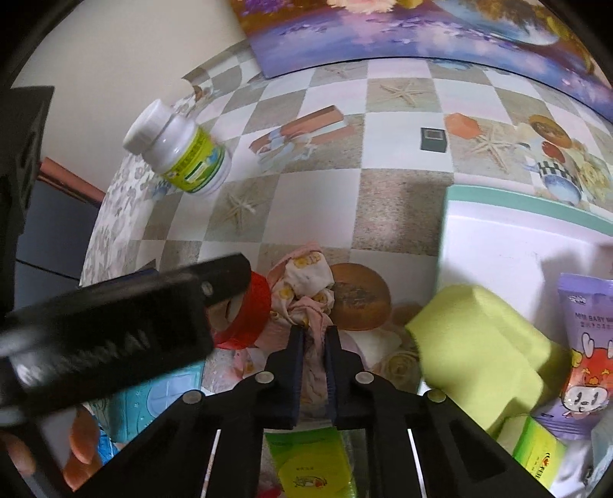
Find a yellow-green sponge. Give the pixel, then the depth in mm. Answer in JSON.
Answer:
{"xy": [478, 344], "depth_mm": 66}

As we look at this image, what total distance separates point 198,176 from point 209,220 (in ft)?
0.14

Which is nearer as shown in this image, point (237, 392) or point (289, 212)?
point (237, 392)

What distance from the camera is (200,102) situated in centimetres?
30.6

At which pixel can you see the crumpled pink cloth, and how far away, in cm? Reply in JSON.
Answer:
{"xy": [302, 290], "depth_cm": 13.0}

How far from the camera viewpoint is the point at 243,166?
0.664 feet

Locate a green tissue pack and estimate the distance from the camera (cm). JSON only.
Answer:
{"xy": [306, 460], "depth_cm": 9.9}

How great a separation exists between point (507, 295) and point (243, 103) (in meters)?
0.34

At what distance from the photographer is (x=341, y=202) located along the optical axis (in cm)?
15.4

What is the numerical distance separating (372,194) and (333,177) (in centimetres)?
3.4

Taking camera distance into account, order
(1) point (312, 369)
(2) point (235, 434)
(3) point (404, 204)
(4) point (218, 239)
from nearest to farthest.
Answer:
(2) point (235, 434)
(1) point (312, 369)
(3) point (404, 204)
(4) point (218, 239)

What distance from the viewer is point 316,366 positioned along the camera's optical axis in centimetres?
11.5

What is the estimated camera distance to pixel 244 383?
0.07m

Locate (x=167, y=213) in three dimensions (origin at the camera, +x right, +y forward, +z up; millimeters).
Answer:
(-170, 236, 67)

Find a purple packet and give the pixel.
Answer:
(586, 344)

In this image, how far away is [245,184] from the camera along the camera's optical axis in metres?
0.19

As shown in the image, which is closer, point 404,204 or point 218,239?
point 404,204

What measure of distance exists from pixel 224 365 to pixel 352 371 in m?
0.12

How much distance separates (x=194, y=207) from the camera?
0.708 feet

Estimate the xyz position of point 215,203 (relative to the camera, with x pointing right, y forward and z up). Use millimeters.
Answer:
(-91, 203, 63)

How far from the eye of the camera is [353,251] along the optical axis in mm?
143
